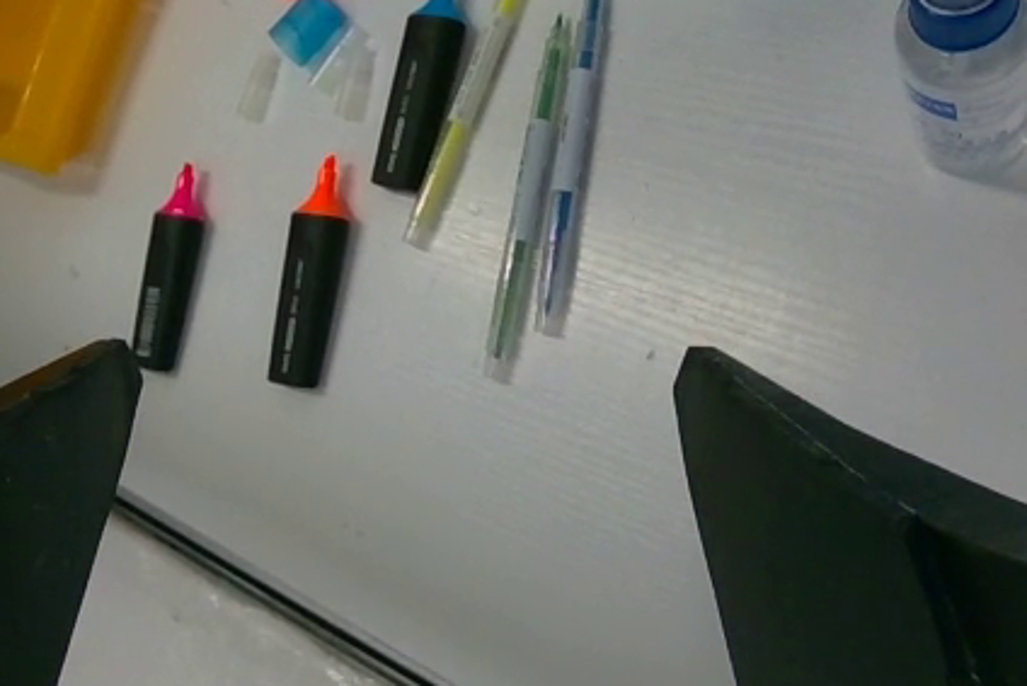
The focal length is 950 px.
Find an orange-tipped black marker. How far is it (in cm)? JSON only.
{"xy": [323, 224], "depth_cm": 40.0}
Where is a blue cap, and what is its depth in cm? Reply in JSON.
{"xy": [316, 25], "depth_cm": 43.6}
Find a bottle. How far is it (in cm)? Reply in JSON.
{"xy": [967, 8], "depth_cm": 20.5}
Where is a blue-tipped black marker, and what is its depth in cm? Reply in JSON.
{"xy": [434, 30], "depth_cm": 39.2}
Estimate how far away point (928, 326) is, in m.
0.291
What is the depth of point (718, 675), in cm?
30.0
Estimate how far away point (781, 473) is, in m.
0.106
